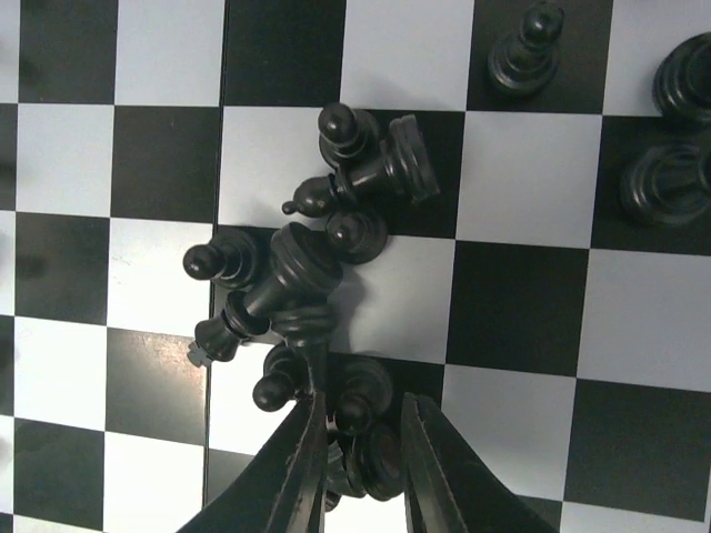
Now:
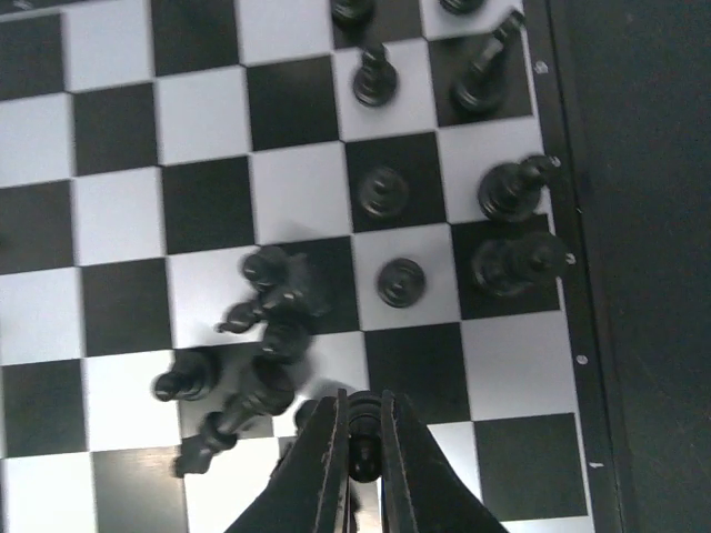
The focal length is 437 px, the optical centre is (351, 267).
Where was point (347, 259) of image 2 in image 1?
[456, 142]
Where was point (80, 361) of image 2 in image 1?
[109, 221]
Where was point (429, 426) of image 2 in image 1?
[518, 374]
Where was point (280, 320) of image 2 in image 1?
[359, 206]
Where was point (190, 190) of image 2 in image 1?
[263, 24]
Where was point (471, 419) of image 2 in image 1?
[576, 375]
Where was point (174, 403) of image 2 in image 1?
[208, 285]
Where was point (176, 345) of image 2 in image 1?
[219, 220]
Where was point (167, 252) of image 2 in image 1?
[223, 102]
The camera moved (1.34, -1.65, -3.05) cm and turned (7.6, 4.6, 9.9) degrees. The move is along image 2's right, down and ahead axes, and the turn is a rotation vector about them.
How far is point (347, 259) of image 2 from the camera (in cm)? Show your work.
Match in image 1: (456, 142)
Lens distortion: small
Corrected for the turn = (456, 142) rotated by (-7.6, -4.6, -9.9) degrees = (400, 191)
Shift in y = 191 - 259 = -68 px
Pixels from centre = 191 - 267 = -76 px
Depth = (focal length × move down - pixels from centre × move ahead) / shift = (437 × (-1.65) - (-76) × (-3.05)) / (-68) = (-721.05 - 231.8) / (-68) = -952.85 / (-68) = 14.0 cm
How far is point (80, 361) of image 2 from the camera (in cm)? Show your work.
Match in image 1: (109, 221)
Lens distortion: small
Corrected for the turn = (109, 221) rotated by (-7.6, -4.6, -9.9) degrees = (61, 326)
Shift in y = 326 - 361 = -35 px
Pixels from centre = 326 - 267 = 59 px
Depth = (focal length × move down - pixels from centre × move ahead) / shift = (437 × (-1.65) - 59 × (-3.05)) / (-35) = (-721.05 - (-179.95)) / (-35) = -541.1 / (-35) = 15.5 cm
